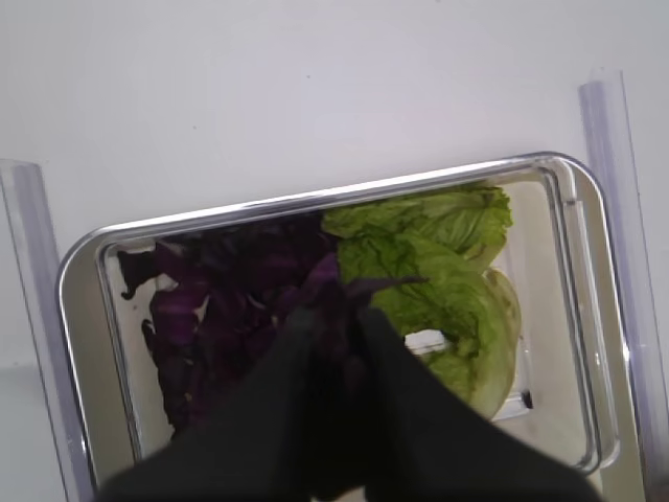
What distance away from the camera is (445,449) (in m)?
0.06

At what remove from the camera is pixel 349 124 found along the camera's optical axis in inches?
9.98

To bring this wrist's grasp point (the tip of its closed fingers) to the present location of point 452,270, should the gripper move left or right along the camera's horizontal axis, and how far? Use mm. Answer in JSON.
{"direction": "right", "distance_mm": 51}

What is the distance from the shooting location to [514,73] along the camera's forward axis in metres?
0.26

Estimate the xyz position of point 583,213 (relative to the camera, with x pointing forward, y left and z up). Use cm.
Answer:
(23.8, -11.4, 0.6)

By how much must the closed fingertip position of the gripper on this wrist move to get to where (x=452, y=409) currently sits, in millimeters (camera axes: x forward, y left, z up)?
(-46, -16, 1)

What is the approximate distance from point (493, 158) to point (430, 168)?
0.108ft

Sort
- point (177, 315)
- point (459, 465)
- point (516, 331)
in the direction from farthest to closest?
1. point (516, 331)
2. point (177, 315)
3. point (459, 465)

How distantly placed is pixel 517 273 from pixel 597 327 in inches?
1.66

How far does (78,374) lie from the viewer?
227 millimetres

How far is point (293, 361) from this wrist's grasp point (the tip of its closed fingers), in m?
0.03

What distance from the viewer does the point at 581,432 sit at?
0.738ft

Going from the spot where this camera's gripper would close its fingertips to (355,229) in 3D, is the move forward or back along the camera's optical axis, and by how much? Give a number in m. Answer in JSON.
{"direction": "forward", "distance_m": 0.114}

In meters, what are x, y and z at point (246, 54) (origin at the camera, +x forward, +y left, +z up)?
(0.249, 0.044, 0.083)

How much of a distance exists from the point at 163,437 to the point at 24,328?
8.4cm

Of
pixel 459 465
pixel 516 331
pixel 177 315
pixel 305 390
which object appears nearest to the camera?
pixel 459 465

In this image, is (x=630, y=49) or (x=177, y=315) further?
(x=630, y=49)

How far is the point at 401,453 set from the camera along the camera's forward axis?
0.06m

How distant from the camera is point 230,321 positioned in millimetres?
231

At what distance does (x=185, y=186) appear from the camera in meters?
0.25

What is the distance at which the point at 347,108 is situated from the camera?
253mm

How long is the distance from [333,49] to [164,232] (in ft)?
0.39

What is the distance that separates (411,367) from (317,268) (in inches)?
5.70

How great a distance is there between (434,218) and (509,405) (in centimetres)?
10.5

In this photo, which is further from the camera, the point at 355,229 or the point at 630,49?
the point at 630,49

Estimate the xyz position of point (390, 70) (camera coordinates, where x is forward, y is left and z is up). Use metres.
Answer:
(0.254, -0.027, 0.077)

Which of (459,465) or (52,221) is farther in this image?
(52,221)
